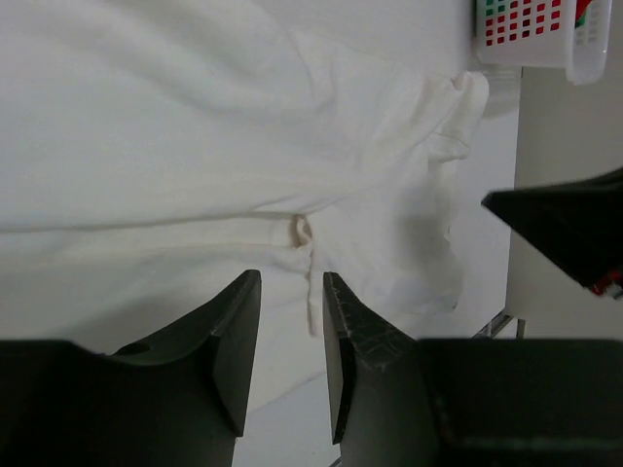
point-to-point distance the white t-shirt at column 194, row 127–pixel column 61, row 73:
6.2 centimeters
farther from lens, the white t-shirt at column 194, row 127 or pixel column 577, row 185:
pixel column 577, row 185
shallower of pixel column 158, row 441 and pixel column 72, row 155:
pixel column 158, row 441
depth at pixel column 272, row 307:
25.4 centimeters
